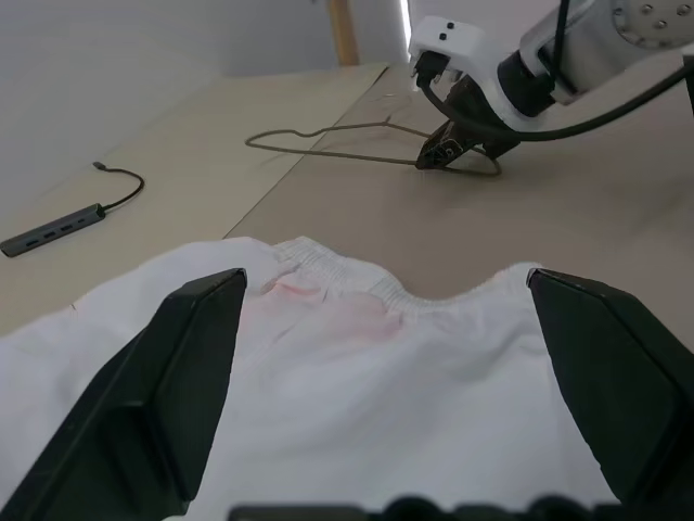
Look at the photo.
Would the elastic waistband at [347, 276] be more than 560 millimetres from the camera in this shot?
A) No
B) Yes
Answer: A) No
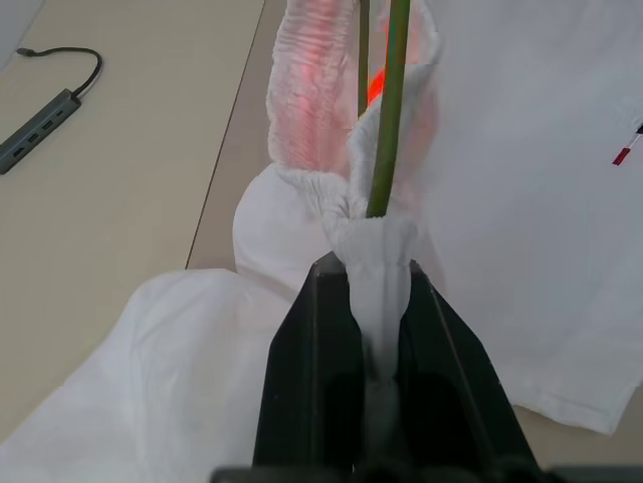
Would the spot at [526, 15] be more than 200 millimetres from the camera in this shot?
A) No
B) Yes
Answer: B) Yes
